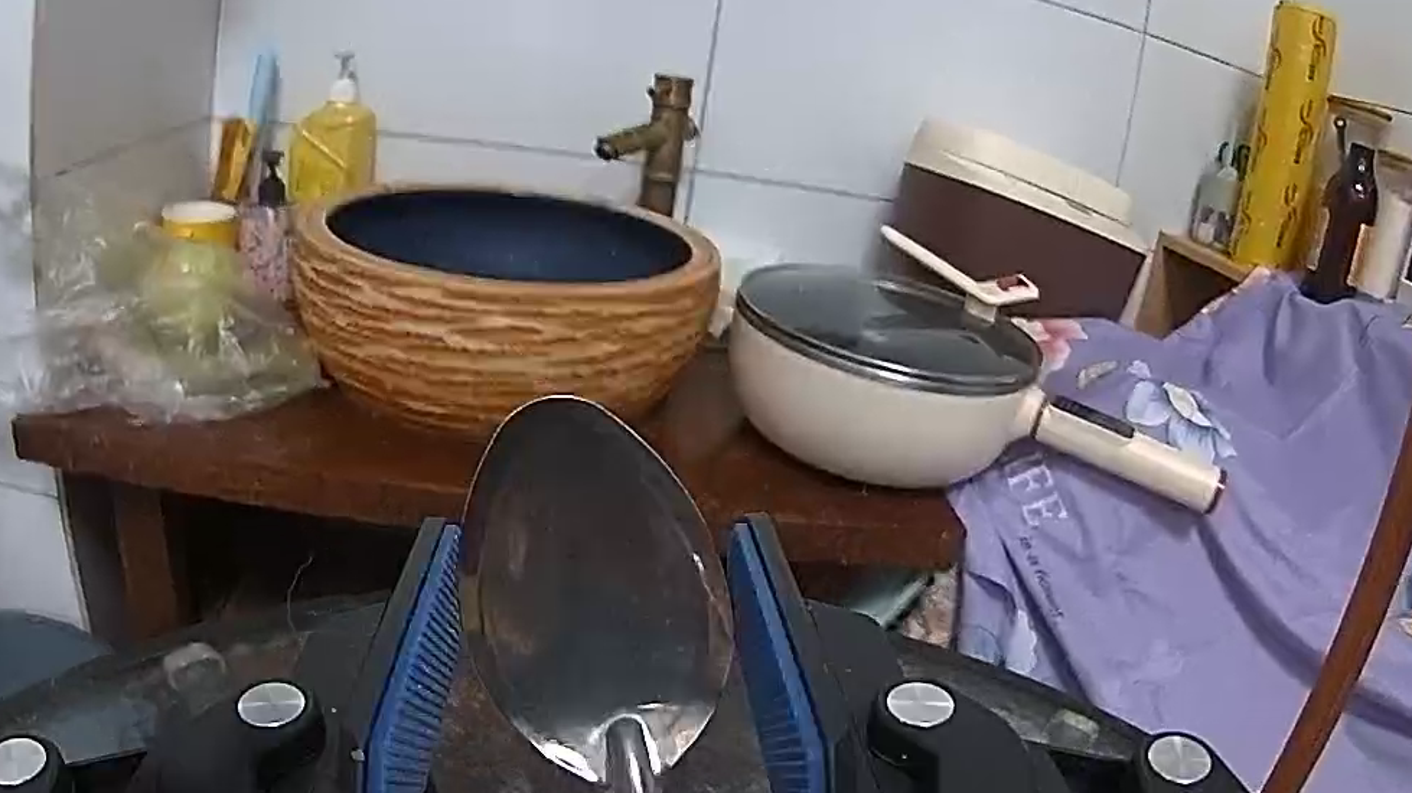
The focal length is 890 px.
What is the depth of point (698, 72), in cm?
100.5
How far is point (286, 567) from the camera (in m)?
0.831
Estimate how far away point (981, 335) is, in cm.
73.0
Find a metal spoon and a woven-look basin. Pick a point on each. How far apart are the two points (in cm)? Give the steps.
Metal spoon: at (590, 578), depth: about 11.6 cm
Woven-look basin: at (455, 306), depth: about 62.6 cm
Offset across the image: about 11.0 cm
Depth offset = 62.6 - 11.6 = 51.0 cm
Straight-line distance = sqrt(offset across the image^2 + depth offset^2) = sqrt(11.0^2 + 51.0^2) = 52.2 cm
